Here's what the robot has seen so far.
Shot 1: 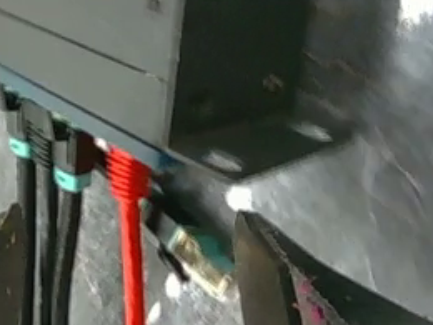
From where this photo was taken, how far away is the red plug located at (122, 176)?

around 18.4 cm

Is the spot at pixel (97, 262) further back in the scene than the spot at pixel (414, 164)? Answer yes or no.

yes

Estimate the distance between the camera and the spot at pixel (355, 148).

around 15.6 cm

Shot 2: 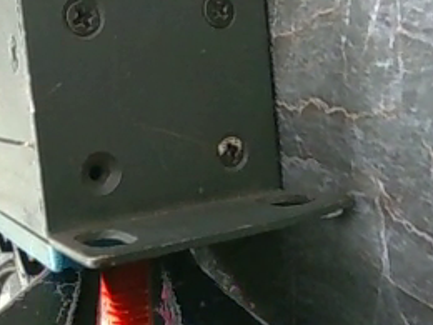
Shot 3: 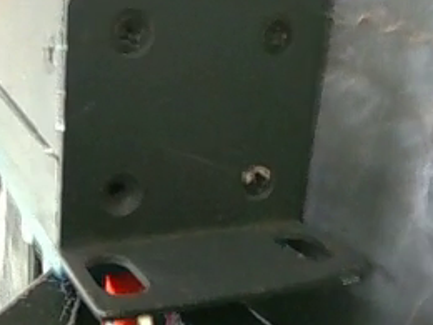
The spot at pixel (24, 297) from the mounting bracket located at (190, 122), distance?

around 3.6 cm

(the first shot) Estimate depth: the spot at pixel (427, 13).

around 13.7 cm

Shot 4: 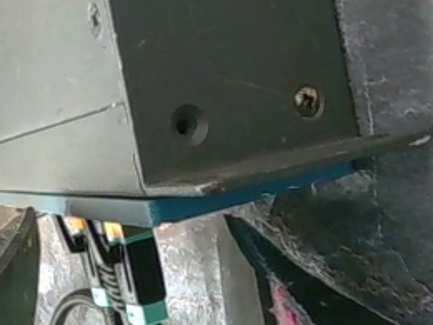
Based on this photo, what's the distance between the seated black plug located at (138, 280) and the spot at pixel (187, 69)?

around 6.6 cm

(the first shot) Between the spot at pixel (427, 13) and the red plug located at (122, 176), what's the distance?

around 9.1 cm

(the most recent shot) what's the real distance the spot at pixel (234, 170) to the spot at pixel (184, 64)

around 1.9 cm

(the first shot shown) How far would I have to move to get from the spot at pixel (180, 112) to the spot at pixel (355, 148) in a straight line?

around 4.5 cm

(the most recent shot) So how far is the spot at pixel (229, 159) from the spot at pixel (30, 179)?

around 7.9 cm

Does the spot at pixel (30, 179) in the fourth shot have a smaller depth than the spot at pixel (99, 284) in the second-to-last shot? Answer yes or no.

no

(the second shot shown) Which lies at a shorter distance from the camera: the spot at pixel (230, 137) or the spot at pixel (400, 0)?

the spot at pixel (400, 0)

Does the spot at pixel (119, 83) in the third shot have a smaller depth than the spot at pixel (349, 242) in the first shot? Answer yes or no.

yes

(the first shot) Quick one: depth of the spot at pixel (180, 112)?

around 13.5 cm

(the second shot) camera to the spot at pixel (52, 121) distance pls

around 9.6 cm

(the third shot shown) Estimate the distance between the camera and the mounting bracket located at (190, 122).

around 9.9 cm

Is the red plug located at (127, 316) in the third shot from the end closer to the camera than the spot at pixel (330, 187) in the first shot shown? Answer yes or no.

yes

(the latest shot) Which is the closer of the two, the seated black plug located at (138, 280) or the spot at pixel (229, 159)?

the spot at pixel (229, 159)

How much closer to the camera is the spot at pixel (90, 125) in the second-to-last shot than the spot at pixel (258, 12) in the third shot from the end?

2.1 cm

